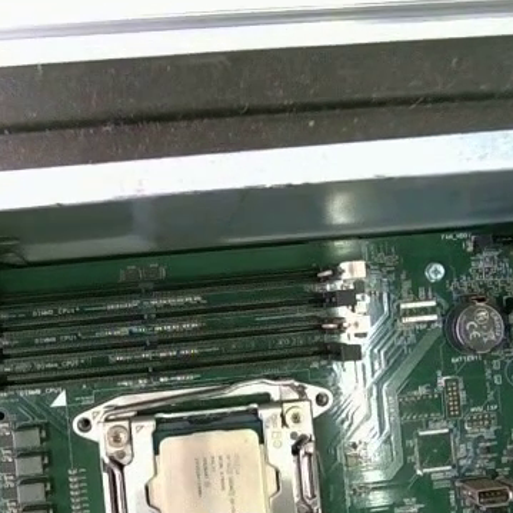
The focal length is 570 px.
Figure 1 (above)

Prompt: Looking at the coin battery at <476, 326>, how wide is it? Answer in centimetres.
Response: Something like 2.4 centimeters.

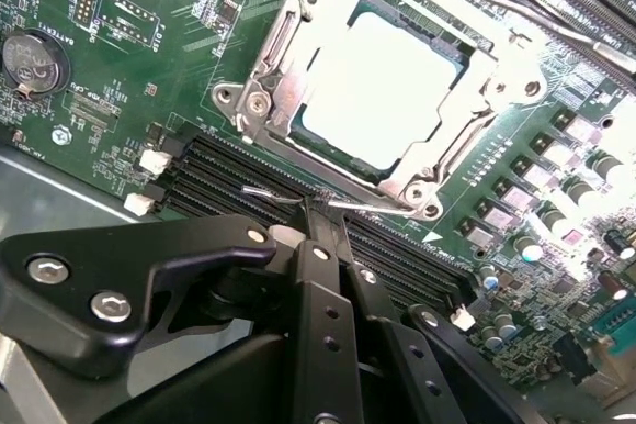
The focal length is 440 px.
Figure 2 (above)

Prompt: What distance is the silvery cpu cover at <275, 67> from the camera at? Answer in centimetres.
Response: 14.9 centimeters from the camera.

